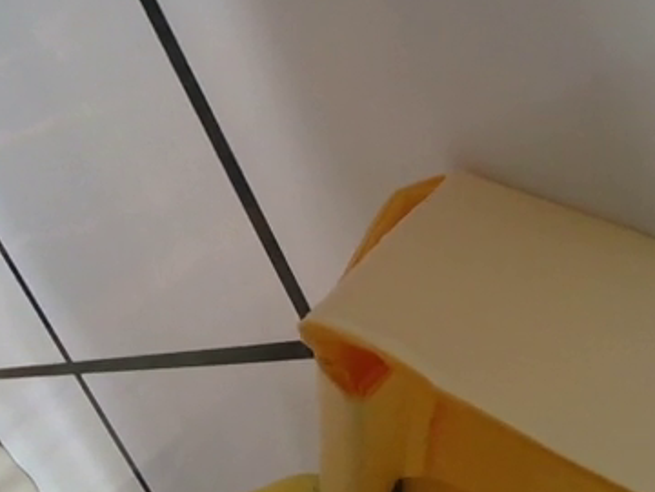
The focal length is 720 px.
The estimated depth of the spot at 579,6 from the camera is 2.8 inches.
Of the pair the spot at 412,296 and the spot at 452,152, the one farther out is the spot at 452,152.
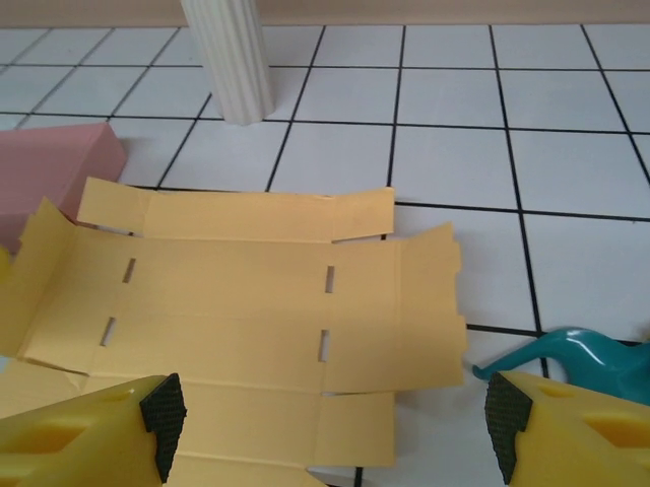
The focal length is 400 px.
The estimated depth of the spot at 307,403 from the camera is 9.0 inches.
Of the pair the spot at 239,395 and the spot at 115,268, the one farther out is the spot at 115,268.
